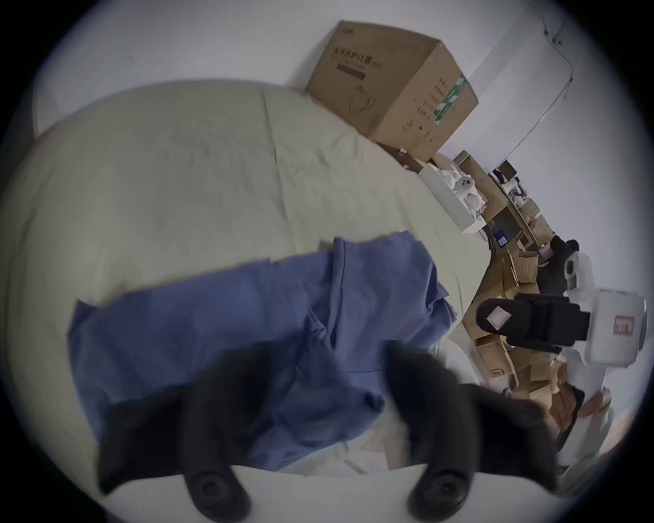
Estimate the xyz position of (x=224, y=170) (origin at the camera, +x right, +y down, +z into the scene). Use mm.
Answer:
(-143, -128, 226)

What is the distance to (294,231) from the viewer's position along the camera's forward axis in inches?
8.82

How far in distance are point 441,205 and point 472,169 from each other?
3.703 ft

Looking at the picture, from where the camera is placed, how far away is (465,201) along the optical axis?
0.62m

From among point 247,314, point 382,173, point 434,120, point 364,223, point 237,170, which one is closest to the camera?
point 247,314

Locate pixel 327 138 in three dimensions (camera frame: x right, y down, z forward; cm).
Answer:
(0.0, -31.8, 43.3)

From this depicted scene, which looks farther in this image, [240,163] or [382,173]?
[382,173]

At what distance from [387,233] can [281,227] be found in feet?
0.59

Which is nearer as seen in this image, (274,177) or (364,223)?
(274,177)

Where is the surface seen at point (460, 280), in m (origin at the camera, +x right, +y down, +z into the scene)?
(0.295, 0.039, 0.364)

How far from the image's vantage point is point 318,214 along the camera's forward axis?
258 millimetres

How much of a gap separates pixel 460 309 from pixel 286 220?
13.77 inches

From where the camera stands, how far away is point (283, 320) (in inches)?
6.30

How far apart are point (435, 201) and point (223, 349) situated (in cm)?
68.0

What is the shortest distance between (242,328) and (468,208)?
82.5 centimetres

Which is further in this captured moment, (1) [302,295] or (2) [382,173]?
(2) [382,173]

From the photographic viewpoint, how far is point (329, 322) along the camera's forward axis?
17.1 centimetres

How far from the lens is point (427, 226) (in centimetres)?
41.0

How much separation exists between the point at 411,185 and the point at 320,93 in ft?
2.22

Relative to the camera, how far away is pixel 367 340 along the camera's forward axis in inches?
7.13

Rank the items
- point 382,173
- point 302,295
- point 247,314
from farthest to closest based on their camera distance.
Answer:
point 382,173
point 302,295
point 247,314

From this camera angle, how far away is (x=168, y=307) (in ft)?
0.39

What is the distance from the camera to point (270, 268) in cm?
18.0
